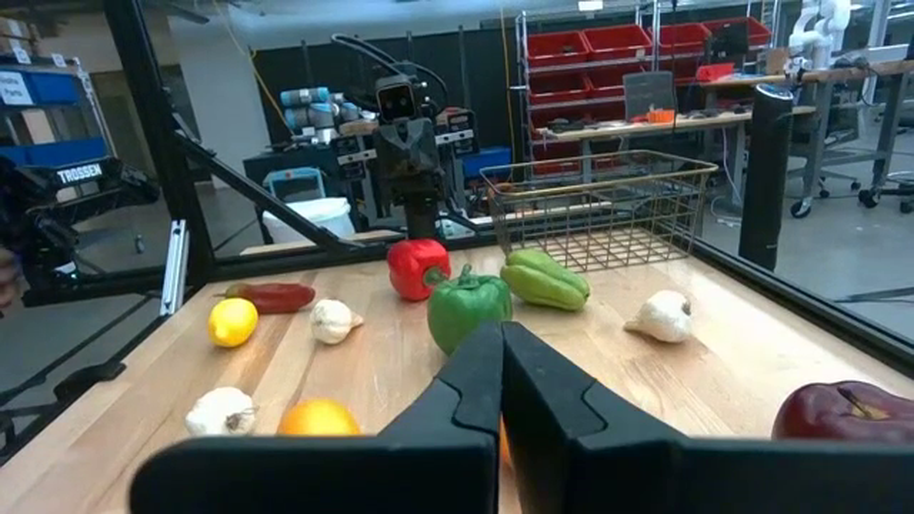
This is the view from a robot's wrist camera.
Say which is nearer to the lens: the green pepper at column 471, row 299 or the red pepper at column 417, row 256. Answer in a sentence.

Of the green pepper at column 471, row 299 and the red pepper at column 417, row 256, the one in front from the camera's view is the green pepper.

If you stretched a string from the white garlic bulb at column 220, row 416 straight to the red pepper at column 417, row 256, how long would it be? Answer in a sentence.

The segment joining the white garlic bulb at column 220, row 416 and the red pepper at column 417, row 256 has a length of 283 millimeters.

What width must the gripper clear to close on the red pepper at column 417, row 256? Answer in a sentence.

The width across the red pepper at column 417, row 256 works out to 73 millimeters.

